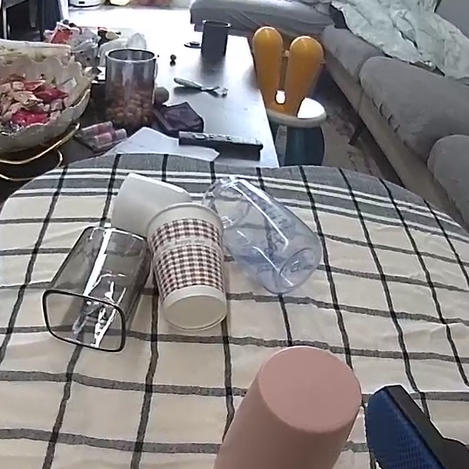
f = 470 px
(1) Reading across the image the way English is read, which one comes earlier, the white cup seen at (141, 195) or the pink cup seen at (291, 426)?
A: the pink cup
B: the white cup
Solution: B: the white cup
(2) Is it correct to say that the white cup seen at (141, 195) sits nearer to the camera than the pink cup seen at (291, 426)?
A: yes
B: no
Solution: B: no
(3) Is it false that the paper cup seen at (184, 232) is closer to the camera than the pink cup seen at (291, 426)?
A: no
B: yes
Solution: B: yes
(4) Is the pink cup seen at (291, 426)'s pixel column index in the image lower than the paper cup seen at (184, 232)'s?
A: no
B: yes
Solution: A: no
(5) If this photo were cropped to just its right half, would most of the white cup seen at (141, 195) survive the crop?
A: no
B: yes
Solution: A: no
